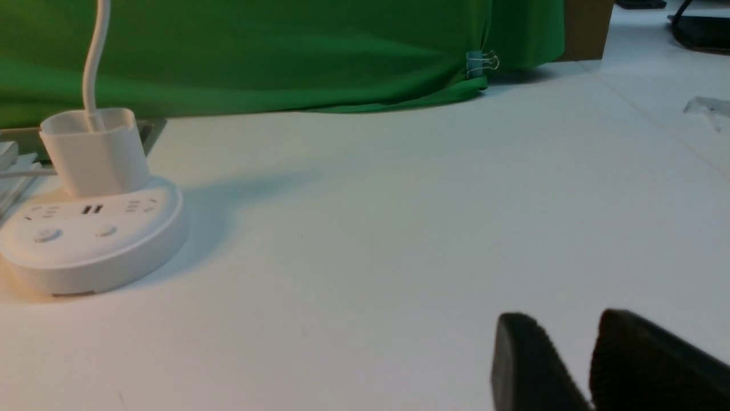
Query: The desktop seen at (398, 228) is how far from the spot at (374, 318)?
Result: 0.106m
Query: What's the z-distance of the spot at (190, 380) from the camera?
Result: 0.299m
Query: What's the z-distance of the desktop seen at (398, 228) from the camera?
Result: 0.425m
Query: Given the spot at (123, 103) and the spot at (374, 318), return the one closer to the camera.
Result: The spot at (374, 318)
Query: Depth check: which is nearer the camera, the spot at (110, 212) or the spot at (521, 149)?
Result: The spot at (110, 212)
Query: Can you tell how far the spot at (413, 24) is from the camera?
Result: 0.637m
Query: What's the camera's distance to the spot at (456, 285)?
Result: 0.363m
